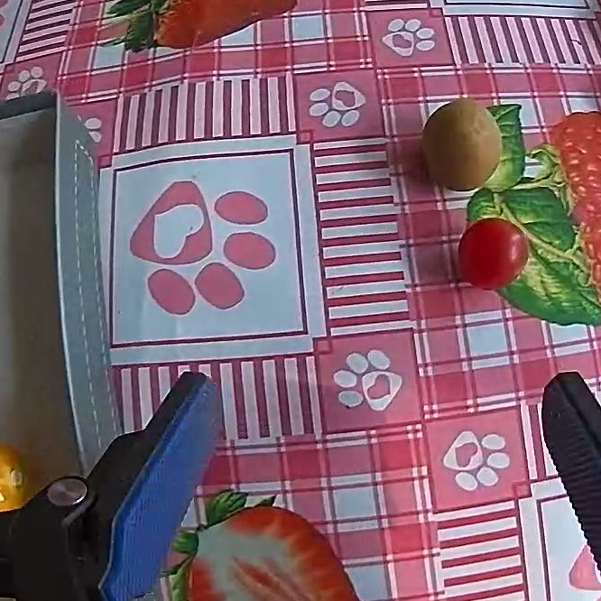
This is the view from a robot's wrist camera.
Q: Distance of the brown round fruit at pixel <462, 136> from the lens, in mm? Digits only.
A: 162
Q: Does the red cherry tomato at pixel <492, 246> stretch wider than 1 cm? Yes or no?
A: Yes
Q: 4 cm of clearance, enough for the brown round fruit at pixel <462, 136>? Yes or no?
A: Yes
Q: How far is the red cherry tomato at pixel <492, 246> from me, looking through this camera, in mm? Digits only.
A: 159
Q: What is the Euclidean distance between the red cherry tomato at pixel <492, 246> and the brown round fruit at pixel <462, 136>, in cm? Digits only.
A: 3.4
